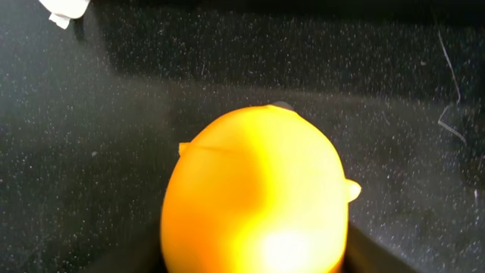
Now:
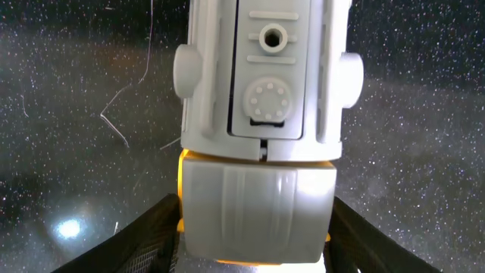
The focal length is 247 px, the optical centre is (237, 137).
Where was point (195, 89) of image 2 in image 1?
out of view
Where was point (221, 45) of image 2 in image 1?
out of view
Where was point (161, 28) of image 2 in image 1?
[461, 75]
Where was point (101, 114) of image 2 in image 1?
[439, 121]
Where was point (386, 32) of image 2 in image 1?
out of view
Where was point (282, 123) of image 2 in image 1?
out of view
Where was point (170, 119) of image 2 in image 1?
out of view
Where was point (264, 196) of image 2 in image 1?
out of view
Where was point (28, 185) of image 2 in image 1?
[406, 168]
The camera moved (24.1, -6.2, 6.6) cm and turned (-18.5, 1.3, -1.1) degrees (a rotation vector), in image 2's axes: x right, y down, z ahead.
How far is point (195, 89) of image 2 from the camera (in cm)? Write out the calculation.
In image 1: out of view, so can't triangulate
Depth by eye: about 7.2 cm
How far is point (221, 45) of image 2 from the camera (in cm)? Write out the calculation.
In image 1: out of view, so can't triangulate
Depth by eye: about 7.0 cm
